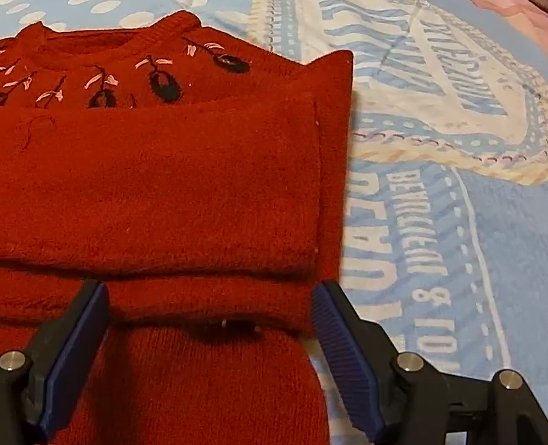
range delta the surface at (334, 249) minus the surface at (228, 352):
2.1 cm.
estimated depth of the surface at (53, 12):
29.8 cm.
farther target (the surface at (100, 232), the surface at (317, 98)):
The surface at (317, 98).
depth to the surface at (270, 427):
11.0 cm.
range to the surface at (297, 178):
14.8 cm.
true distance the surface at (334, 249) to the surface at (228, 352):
5.5 cm.
